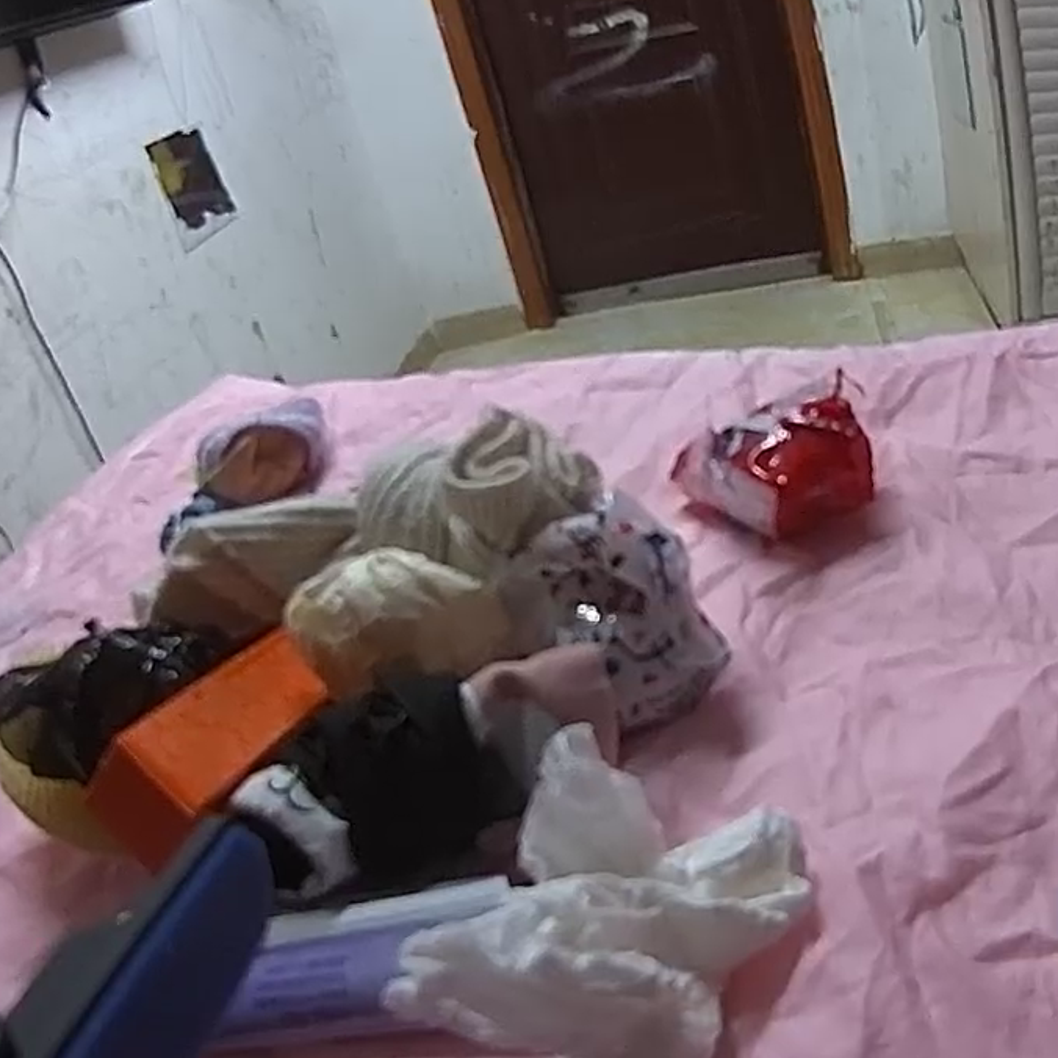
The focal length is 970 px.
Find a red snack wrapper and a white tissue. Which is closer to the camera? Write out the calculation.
Red snack wrapper: pixel (792, 464), depth ≈ 27.2 cm
White tissue: pixel (601, 966), depth ≈ 13.3 cm
Compare the depths: 13.3 < 27.2
Closer: white tissue
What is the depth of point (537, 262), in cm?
246.7
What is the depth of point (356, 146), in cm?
224.8
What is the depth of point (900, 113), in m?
2.15
